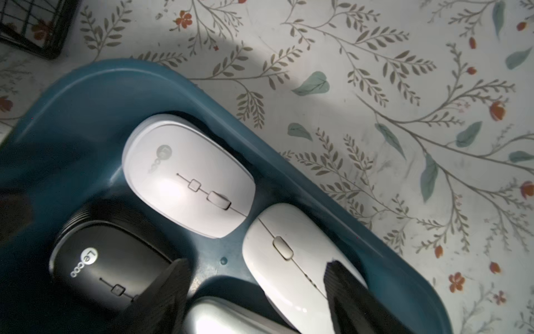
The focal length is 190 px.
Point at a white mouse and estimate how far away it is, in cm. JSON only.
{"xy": [182, 173], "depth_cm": 11.6}
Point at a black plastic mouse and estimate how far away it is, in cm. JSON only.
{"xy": [112, 253], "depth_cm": 11.5}
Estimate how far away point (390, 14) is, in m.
0.166
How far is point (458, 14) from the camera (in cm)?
17.0
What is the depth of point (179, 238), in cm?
14.3
